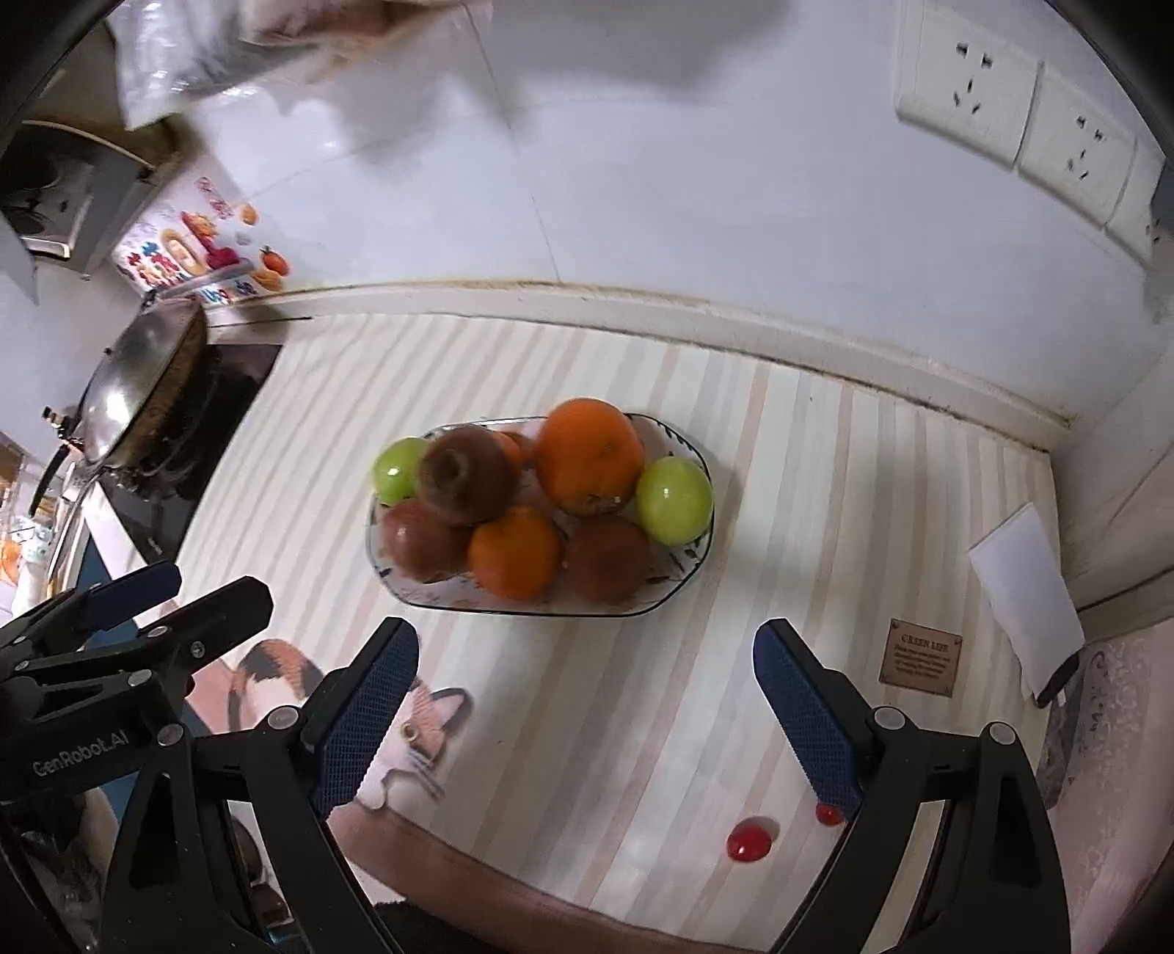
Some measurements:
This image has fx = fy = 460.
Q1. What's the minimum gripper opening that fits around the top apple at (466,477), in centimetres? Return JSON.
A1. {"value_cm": 6.4}

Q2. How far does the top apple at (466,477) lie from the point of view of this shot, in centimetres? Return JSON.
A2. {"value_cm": 26.5}

